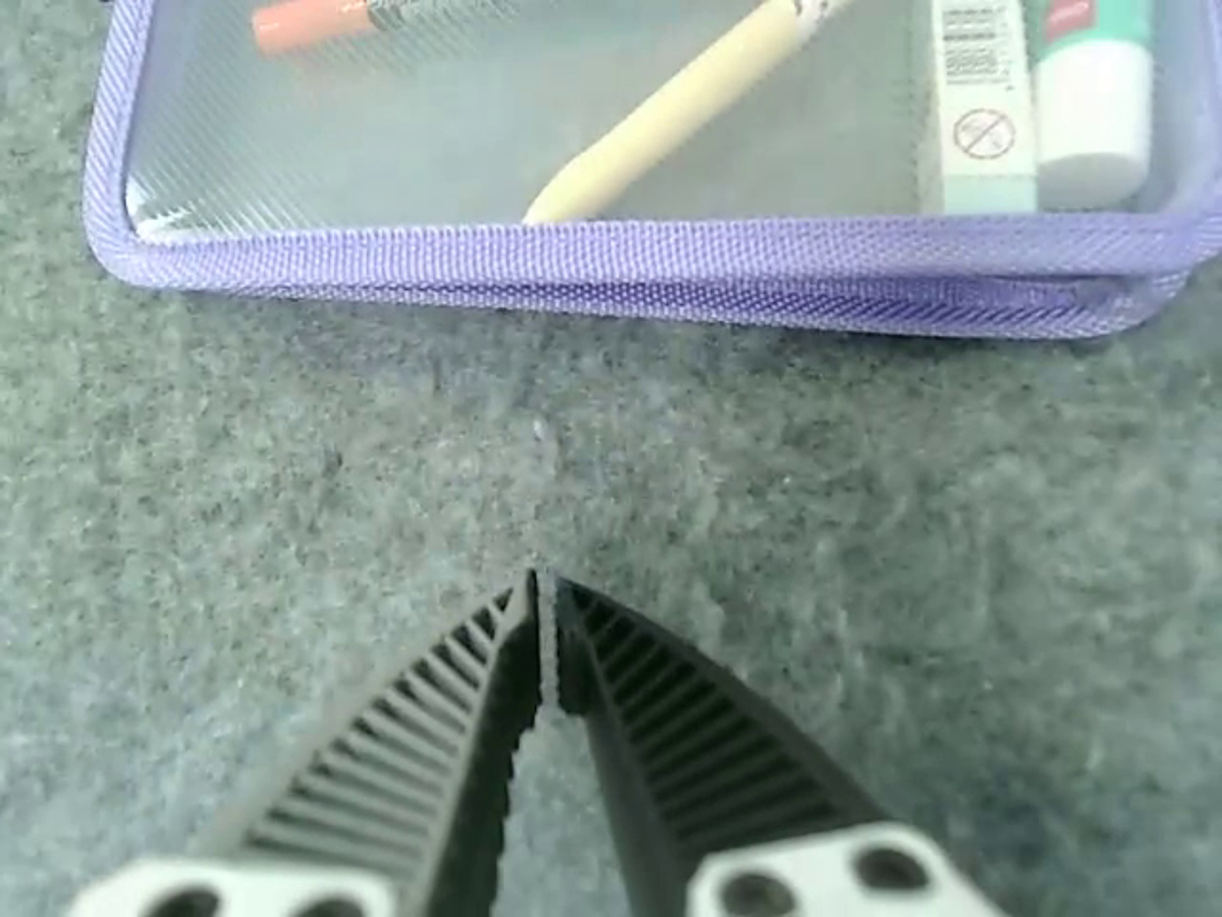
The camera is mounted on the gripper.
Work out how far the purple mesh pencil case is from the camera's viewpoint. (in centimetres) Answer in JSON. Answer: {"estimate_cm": 18.7}
